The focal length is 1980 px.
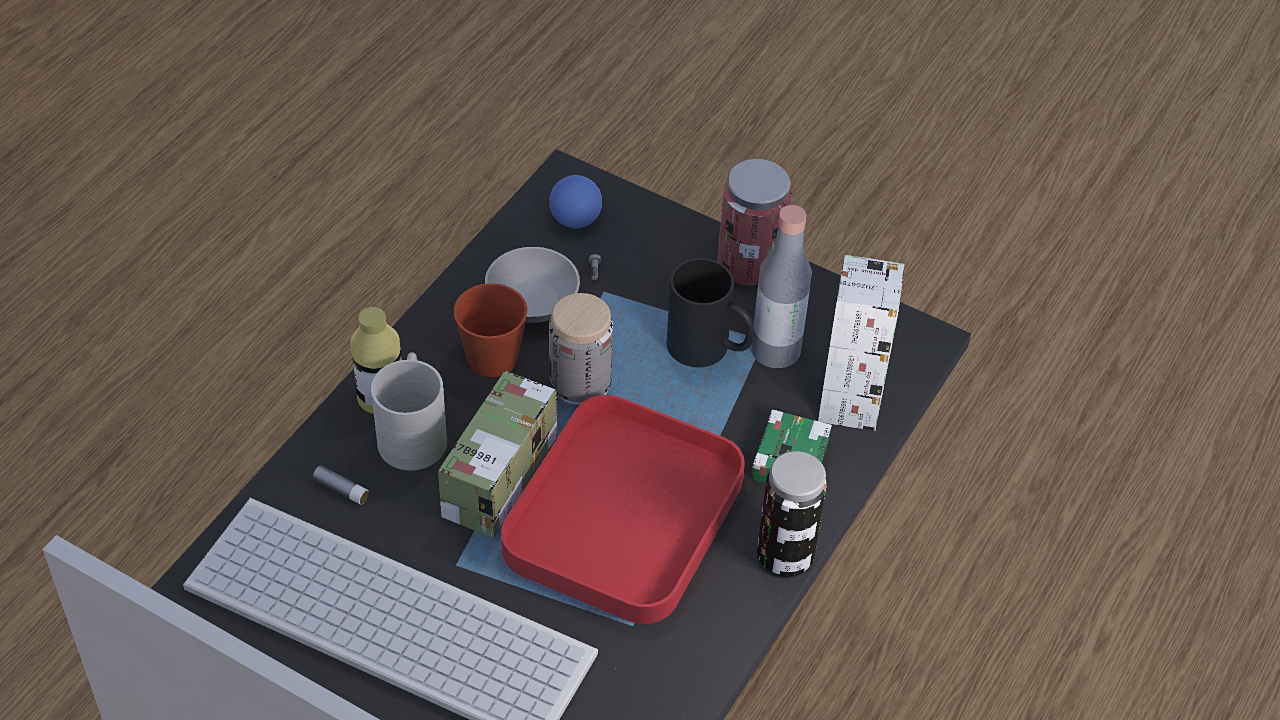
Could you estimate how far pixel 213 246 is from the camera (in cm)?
346.2

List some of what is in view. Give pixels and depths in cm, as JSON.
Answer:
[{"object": "box", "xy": [861, 341], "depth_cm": 219.1}, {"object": "jar", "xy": [580, 348], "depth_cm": 223.3}]

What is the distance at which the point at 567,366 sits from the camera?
2.26 m

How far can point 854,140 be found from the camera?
368.5cm

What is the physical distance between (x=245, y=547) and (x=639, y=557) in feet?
1.41

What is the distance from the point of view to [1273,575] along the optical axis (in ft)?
10.09

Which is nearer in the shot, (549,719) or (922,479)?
(549,719)

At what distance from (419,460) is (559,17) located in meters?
1.83

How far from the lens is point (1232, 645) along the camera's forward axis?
299.0 cm

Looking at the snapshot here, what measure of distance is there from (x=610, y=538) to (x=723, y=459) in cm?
17.1

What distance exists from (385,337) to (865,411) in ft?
1.82

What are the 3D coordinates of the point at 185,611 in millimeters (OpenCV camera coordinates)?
(-436, 241, 1894)

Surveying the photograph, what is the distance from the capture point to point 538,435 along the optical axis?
221.2 cm

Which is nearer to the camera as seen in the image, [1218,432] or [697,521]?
[697,521]

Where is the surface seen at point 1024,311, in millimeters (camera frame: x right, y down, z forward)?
(665, -84, 3419)

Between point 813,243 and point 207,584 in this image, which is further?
point 813,243

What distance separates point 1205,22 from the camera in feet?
12.91

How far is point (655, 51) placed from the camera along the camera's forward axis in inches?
150.81
